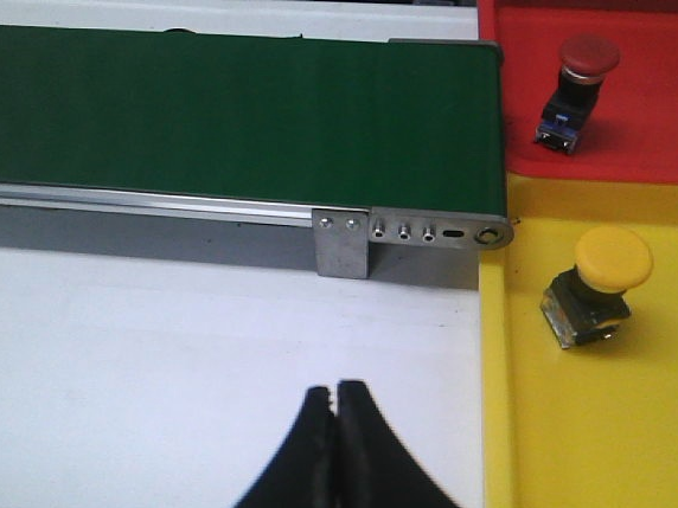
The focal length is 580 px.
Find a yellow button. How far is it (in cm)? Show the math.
Pixel: (614, 259)
Edges: (613, 226), (613, 293)
Apparent size = 293 - 226 = 67 px
Real size ≈ 3.6 cm
Distance from the camera = focal length × real size / apparent size = 580 × 3.6 / 67 = 31.2 cm
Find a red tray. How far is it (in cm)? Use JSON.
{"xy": [648, 130], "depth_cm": 44.8}
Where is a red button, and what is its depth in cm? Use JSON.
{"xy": [590, 56], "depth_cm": 38.1}
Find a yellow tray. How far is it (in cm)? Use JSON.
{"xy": [599, 429], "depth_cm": 32.4}
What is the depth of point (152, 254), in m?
0.41
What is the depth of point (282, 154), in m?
0.36
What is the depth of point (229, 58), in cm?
40.8
